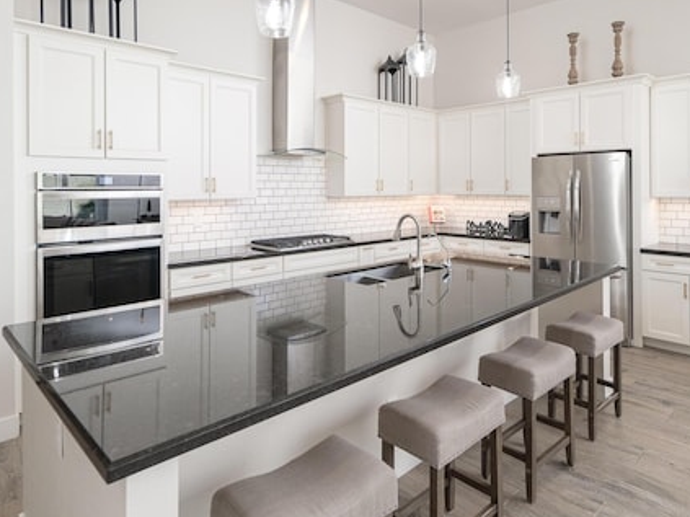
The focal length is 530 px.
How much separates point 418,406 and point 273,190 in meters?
3.71

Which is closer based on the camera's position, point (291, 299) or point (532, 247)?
point (291, 299)

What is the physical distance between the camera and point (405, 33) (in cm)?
651

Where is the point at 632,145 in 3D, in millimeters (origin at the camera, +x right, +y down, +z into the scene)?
(2673, -1048, 4744)

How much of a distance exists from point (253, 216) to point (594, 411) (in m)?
3.44

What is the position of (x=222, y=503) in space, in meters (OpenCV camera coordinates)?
(-0.32, 0.64, 1.41)

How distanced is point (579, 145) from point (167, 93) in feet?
12.6

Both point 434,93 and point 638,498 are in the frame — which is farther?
point 434,93

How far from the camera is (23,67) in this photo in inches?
131

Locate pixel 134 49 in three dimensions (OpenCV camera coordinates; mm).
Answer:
(-1466, -1464, 3759)

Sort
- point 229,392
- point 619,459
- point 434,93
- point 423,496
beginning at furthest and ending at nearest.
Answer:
point 434,93 → point 619,459 → point 423,496 → point 229,392

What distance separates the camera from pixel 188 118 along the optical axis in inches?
170

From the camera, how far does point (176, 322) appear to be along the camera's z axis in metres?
2.03

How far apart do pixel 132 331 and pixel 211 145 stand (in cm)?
287

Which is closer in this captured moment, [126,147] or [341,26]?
[126,147]

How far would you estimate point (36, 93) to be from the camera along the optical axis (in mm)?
3356

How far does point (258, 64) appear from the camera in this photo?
514 centimetres

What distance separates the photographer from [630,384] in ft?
12.8

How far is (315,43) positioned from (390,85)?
1213mm

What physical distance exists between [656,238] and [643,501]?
3.39 metres

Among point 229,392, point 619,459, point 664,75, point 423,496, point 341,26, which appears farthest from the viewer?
point 341,26

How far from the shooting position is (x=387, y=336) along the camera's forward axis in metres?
1.78

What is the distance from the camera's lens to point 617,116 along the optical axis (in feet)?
15.8
